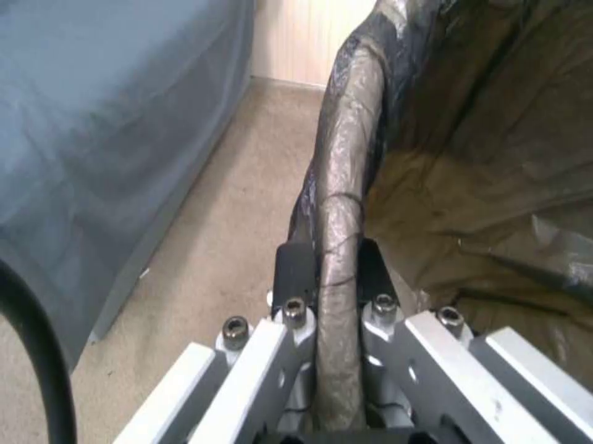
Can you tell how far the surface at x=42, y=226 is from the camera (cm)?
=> Around 32.0 cm.
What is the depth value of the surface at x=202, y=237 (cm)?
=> About 65.1 cm.
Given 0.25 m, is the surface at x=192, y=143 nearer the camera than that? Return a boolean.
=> False
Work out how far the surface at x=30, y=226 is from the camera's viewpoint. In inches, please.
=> Maybe 12.2 in.
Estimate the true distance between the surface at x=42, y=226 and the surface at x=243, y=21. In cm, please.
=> ~58.4 cm
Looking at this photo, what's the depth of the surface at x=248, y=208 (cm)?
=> Depth: 70.6 cm.
